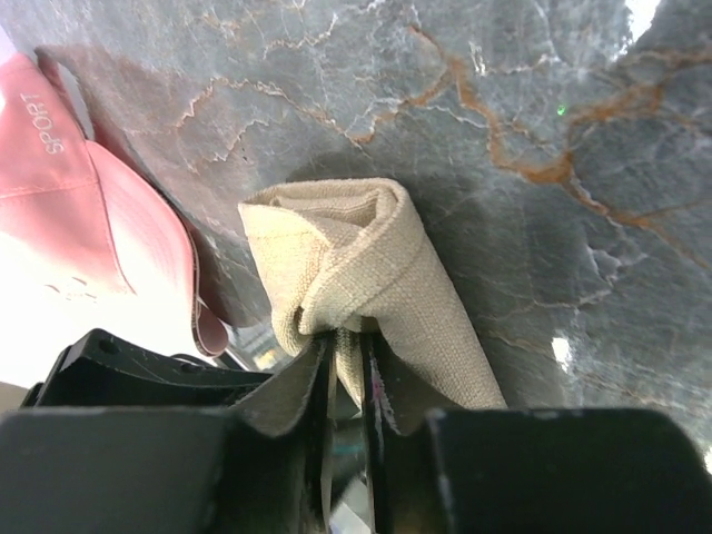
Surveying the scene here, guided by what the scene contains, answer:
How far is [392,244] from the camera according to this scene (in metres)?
0.100

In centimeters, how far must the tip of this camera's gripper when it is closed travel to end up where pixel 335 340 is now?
2.5

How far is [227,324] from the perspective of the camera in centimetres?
38.3

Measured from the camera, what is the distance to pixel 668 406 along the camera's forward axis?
89mm

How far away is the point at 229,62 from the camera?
0.135m

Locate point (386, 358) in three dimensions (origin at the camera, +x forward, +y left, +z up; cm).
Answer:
(10.7, -0.8, -2.2)

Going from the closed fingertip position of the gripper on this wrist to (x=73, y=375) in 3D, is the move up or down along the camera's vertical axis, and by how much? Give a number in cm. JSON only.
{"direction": "down", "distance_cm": 1.8}

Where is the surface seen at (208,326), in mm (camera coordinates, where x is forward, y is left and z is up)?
(361, 121, -49)

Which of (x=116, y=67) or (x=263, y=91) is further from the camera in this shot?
(x=116, y=67)

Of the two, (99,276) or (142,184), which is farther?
(99,276)

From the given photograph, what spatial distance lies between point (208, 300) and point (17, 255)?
0.465ft

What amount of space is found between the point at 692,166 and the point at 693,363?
0.039 meters

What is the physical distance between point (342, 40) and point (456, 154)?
3.6 cm

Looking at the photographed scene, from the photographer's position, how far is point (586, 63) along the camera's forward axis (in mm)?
64

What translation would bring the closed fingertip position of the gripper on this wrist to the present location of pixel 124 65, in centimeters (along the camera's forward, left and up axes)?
(5.6, 10.7, 11.7)

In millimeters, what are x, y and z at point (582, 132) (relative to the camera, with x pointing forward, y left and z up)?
(70, -37, 22)

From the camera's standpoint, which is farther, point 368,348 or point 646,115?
point 368,348

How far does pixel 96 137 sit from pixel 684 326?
1.255 ft

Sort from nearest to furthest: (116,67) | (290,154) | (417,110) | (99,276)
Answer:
(417,110)
(290,154)
(116,67)
(99,276)

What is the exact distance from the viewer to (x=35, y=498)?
0.101ft

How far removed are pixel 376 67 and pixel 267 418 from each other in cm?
7.4

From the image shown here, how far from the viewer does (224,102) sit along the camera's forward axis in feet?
0.503

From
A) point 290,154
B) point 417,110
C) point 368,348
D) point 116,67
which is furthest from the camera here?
point 116,67

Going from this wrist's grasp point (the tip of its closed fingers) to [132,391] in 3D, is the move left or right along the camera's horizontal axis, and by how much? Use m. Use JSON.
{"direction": "left", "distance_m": 0.081}

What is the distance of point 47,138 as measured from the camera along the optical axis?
0.965 feet

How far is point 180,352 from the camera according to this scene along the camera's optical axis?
32.7 cm
